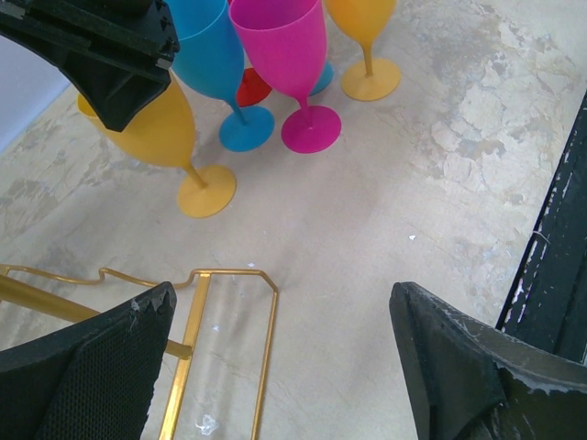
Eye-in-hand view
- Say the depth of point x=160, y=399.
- roughly 36.6cm
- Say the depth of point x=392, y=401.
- roughly 31.7cm
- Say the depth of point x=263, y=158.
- roughly 48.0cm
